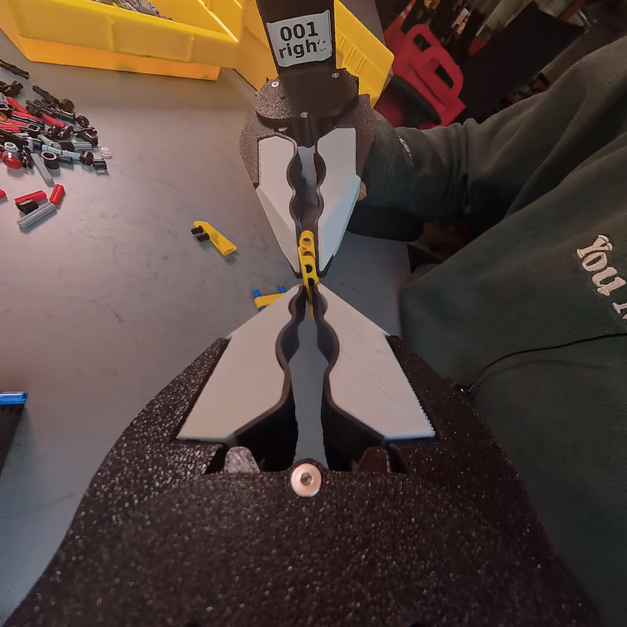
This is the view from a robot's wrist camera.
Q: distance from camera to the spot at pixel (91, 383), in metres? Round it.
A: 0.14 m
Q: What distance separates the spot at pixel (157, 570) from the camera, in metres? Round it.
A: 0.04 m
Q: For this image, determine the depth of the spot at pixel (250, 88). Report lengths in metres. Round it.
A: 0.37 m
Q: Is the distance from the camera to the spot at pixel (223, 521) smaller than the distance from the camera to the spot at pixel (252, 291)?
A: Yes
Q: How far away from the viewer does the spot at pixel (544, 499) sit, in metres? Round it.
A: 0.17 m
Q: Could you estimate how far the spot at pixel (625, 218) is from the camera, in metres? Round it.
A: 0.18 m
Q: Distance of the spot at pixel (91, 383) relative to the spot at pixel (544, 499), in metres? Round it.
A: 0.28 m
